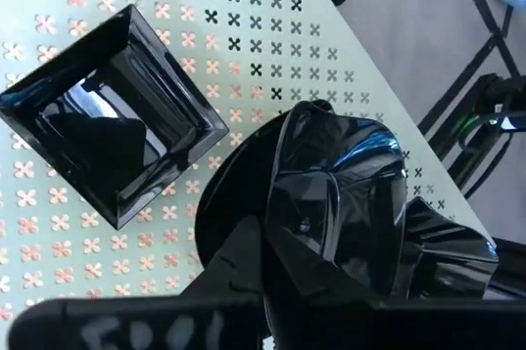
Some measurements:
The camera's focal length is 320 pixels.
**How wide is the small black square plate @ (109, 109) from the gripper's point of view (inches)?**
2.4

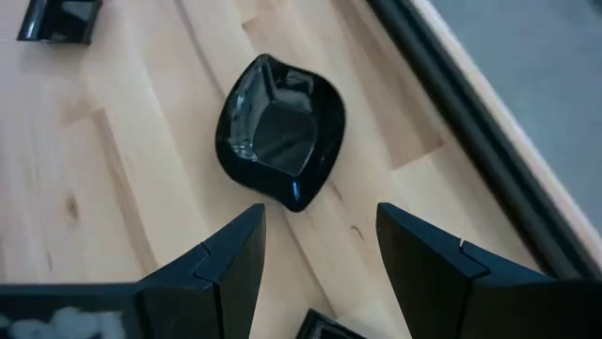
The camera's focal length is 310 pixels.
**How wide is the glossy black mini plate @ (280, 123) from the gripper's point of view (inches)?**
3.3

